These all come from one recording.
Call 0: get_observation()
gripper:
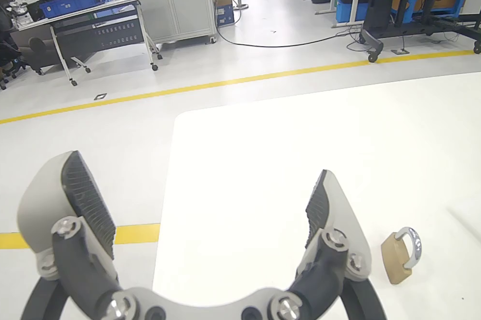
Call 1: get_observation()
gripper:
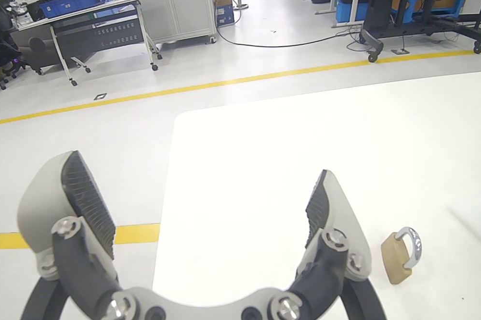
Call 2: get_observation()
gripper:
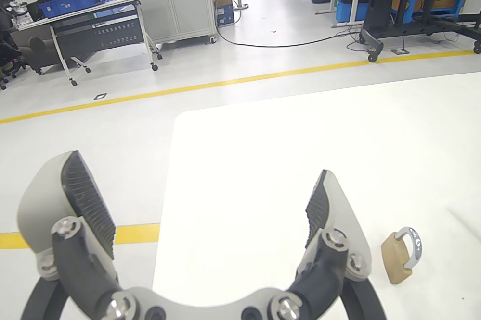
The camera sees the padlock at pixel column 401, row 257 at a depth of 23.5 centimetres.
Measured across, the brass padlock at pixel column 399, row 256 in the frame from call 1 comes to 4.1 centimetres.
